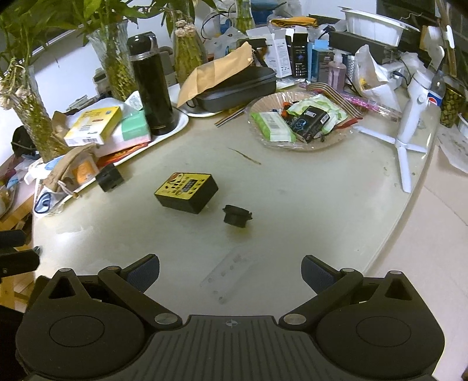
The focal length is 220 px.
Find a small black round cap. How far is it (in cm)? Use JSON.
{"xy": [237, 216], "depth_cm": 27.7}
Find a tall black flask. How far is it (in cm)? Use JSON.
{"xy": [152, 85], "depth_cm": 38.7}
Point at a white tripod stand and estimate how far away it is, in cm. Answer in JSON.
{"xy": [409, 123], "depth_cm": 29.8}
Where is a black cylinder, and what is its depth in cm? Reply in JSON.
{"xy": [110, 176], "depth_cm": 35.9}
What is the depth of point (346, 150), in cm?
38.4
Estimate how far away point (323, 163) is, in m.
0.367
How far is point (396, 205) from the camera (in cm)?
29.4
